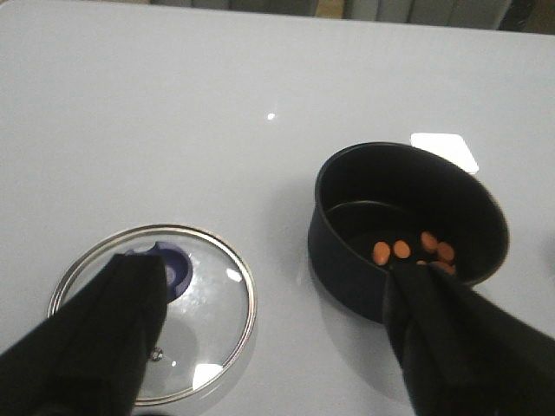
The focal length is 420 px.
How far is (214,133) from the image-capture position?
551mm

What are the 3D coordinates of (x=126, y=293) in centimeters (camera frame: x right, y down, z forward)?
(-3.2, 2.2, 8.9)

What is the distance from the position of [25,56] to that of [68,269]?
15.62 inches

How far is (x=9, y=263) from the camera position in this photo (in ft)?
1.279

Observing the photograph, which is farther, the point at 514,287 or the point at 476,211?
the point at 514,287

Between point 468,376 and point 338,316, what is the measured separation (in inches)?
13.09

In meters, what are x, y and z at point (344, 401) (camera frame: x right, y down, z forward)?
(0.053, 0.171, 0.343)

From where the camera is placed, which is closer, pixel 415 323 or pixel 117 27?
pixel 415 323

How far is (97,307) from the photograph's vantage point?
84mm

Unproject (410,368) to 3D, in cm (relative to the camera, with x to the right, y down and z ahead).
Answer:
(2.7, 3.7, 8.8)

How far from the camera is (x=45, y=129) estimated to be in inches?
20.45

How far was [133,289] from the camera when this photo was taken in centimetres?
9.0

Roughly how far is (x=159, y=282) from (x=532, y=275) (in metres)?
0.464

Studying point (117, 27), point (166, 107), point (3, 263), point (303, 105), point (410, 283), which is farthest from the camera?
point (117, 27)

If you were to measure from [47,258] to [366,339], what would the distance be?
301 mm

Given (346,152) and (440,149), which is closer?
(346,152)

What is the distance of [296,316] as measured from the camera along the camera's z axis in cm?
38.9

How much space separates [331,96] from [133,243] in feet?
1.212

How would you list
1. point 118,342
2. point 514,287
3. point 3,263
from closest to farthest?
point 118,342 → point 3,263 → point 514,287

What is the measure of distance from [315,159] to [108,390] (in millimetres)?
480

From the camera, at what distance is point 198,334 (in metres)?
0.366

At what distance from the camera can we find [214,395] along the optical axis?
334mm

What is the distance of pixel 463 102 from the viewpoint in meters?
0.673
